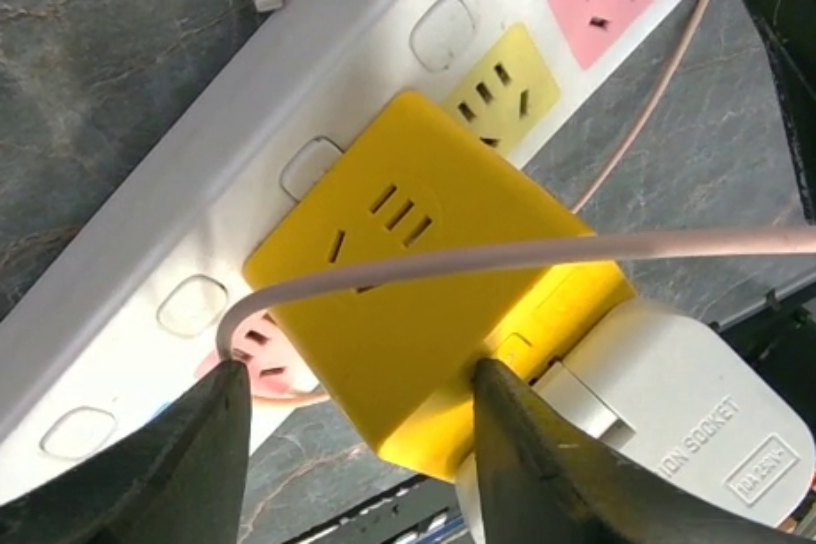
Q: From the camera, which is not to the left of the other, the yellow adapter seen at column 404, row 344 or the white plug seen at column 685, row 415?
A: the white plug
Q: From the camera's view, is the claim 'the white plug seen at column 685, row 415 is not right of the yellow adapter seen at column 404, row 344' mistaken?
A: yes
